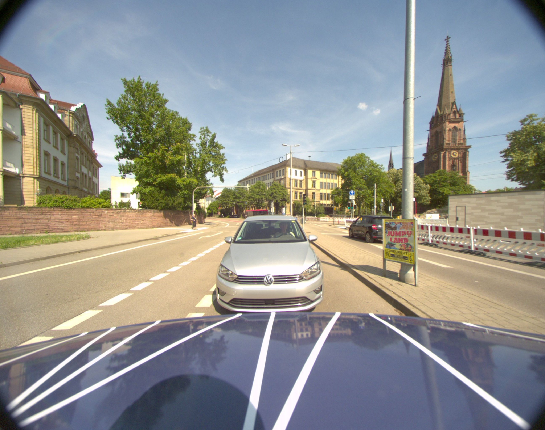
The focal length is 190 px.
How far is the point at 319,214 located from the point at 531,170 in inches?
1626

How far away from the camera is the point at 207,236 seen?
54.1ft

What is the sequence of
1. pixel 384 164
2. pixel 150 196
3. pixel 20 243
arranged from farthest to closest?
pixel 384 164 > pixel 150 196 > pixel 20 243

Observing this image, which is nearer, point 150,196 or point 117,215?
point 117,215

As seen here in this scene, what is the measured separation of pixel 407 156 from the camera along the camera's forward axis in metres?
3.64

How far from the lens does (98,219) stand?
18.5m

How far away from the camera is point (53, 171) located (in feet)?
88.9

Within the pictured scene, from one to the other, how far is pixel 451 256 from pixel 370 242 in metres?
4.02

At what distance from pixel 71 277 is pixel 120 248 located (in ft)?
19.7

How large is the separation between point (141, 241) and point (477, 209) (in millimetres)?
21592

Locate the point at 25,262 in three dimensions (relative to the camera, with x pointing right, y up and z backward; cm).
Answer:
(-932, -169, -720)

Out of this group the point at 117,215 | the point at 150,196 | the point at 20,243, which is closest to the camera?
the point at 20,243

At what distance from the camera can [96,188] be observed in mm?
52060

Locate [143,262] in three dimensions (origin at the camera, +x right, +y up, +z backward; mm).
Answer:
(-4974, -1729, -7302)

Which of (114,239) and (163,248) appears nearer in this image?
(163,248)

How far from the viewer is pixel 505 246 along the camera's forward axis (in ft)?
35.5

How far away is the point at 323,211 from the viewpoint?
61553 millimetres

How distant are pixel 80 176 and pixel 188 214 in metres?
25.2

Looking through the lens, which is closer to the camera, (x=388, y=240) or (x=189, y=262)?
(x=388, y=240)

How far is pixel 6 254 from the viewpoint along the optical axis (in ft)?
27.2

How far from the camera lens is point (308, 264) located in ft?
9.79

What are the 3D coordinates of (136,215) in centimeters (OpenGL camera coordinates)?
(-1545, 24, -2151)

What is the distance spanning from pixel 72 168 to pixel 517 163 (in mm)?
82387
